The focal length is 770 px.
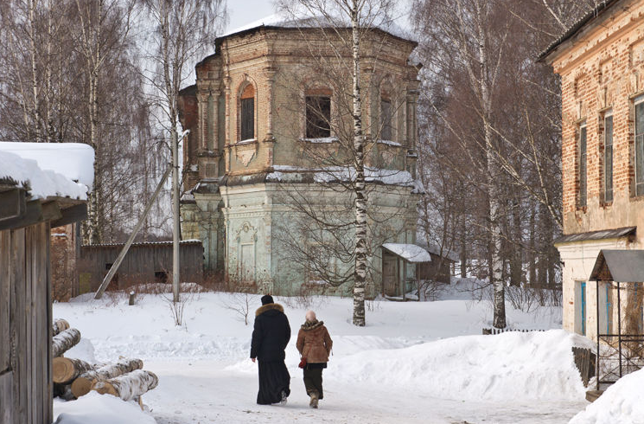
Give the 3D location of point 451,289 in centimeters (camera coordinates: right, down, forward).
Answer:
(596, 356, 3536)

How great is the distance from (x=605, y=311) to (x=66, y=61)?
20484mm

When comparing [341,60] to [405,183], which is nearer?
[341,60]

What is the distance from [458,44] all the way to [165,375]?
44.7 ft

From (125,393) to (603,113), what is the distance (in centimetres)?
1018

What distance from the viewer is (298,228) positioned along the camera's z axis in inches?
1042

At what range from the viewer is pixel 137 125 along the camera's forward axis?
37.7m

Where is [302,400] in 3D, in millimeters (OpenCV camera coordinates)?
(-307, 2901, 11843)

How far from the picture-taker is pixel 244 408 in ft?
35.2

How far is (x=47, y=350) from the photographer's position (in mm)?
7551

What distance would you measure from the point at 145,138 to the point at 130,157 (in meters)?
3.90

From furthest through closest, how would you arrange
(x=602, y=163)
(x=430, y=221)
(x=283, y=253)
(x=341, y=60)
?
(x=430, y=221) > (x=283, y=253) > (x=341, y=60) > (x=602, y=163)

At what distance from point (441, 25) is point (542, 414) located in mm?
14959

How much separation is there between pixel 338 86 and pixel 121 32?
1104 centimetres

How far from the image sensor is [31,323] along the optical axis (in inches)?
273

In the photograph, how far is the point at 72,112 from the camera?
27.0 metres

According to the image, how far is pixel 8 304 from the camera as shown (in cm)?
626

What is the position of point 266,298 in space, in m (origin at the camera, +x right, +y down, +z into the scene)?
(-0.85, 1.33, 11.73)

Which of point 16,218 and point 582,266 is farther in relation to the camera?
point 582,266

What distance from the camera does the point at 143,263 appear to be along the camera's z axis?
28050 mm

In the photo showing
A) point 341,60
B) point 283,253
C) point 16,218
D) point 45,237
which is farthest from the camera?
point 283,253

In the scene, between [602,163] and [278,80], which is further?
[278,80]

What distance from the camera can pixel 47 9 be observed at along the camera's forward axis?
80.9 feet
